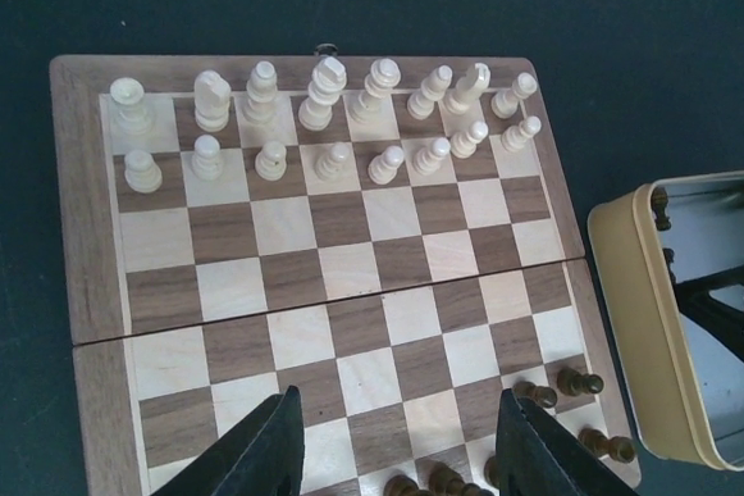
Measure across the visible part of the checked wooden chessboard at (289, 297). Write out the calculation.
Physical size ≈ 28.8 cm
Endpoints: (71, 315), (588, 274)
Apparent size = √((588 - 71)² + (315 - 274)²) = 519 px
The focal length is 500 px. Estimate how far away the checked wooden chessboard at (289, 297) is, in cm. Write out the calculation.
Depth = focal length × physical size / apparent size = 500 × 28.8 / 519 = 27.7 cm
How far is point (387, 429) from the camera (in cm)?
26.0
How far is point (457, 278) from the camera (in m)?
0.29
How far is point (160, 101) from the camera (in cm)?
25.7
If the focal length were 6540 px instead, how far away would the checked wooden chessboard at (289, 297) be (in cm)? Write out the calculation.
Depth = focal length × physical size / apparent size = 6540 × 28.8 / 519 = 362.9 cm
